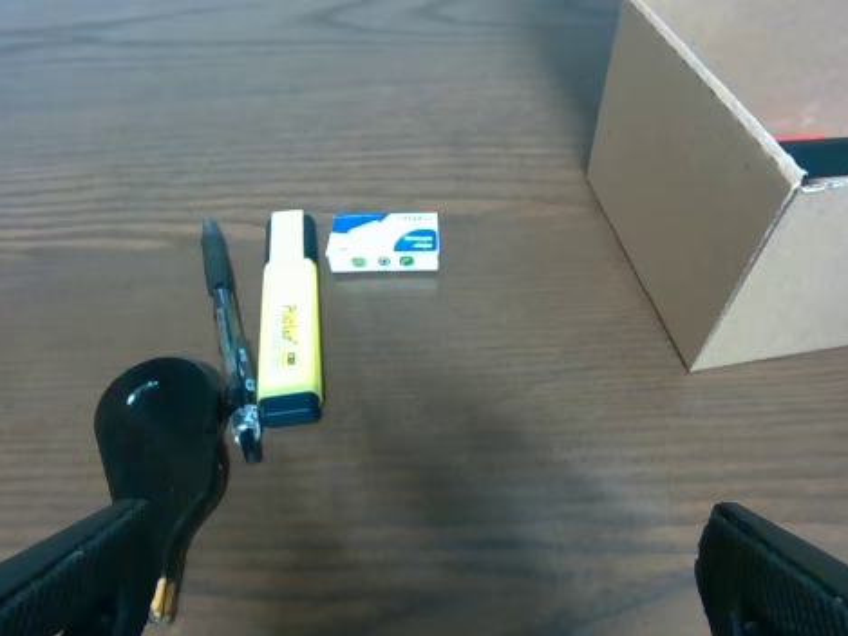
How far is the yellow highlighter beyond where the jaws currently end, along the gripper axis? Approximately 15.3cm.
Which way to the yellow highlighter from the tool tip, left or right? Left.
